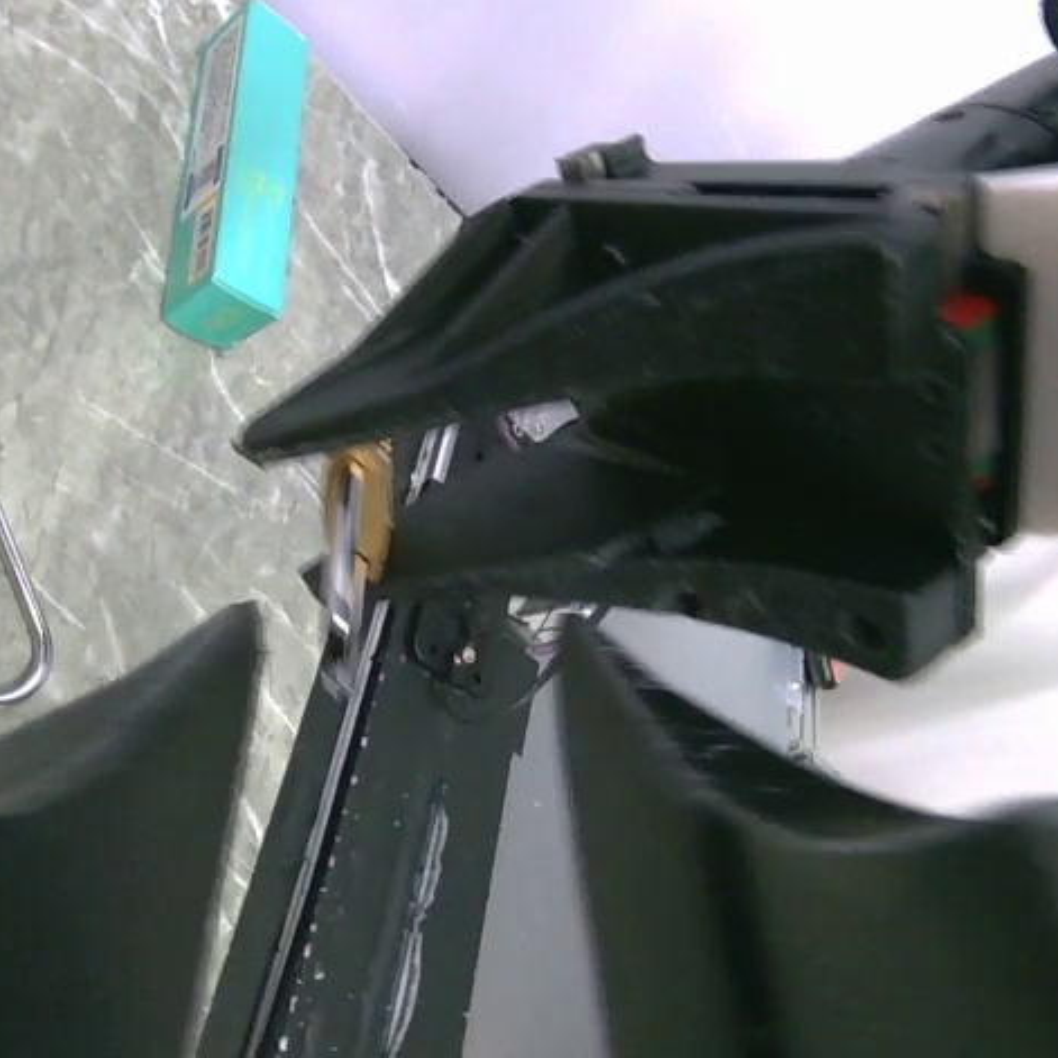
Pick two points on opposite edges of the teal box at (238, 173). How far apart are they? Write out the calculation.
Physical size ~ 6.2 cm
Opposite edges: (183, 166), (296, 182)
Size in the image = sqrt((296 - 183)**2 + (182 - 166)**2) = 114 px
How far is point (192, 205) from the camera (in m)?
0.444
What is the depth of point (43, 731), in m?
0.091
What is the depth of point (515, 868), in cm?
52.0
